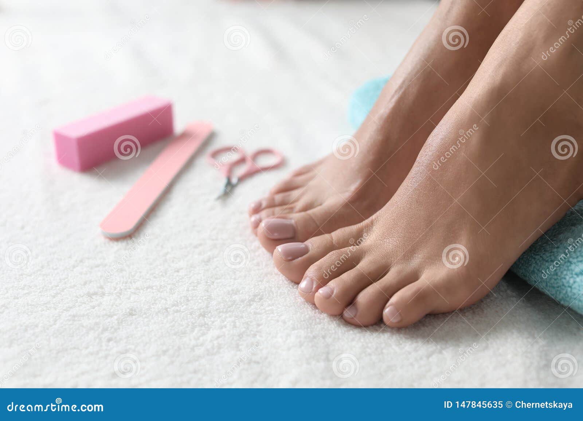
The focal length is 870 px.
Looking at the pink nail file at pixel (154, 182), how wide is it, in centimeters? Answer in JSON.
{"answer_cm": 1.8}
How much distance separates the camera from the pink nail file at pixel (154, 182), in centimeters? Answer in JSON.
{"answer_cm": 57.6}
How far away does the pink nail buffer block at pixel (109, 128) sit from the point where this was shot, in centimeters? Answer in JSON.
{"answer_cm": 59.1}
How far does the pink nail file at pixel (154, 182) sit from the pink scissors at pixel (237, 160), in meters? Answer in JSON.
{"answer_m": 0.064}
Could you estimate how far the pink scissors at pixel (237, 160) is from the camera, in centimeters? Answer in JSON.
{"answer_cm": 60.8}
